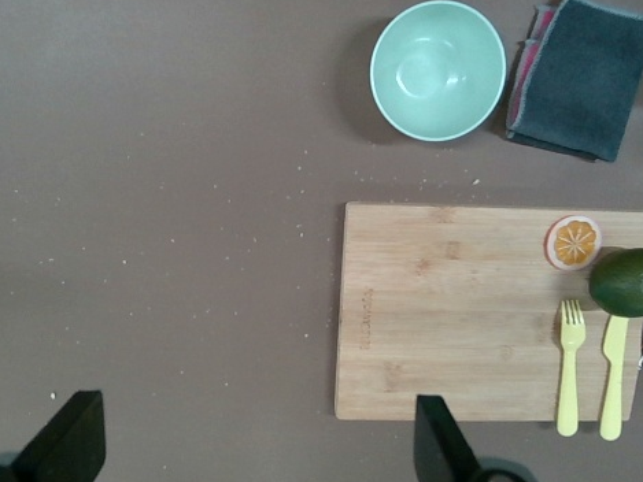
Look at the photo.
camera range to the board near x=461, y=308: 55.8 cm
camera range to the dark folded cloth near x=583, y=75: 50.2 cm
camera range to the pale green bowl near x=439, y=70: 49.4 cm
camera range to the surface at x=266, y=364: 57.5 cm
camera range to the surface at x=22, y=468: 11.4 cm
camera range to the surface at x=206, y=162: 51.6 cm
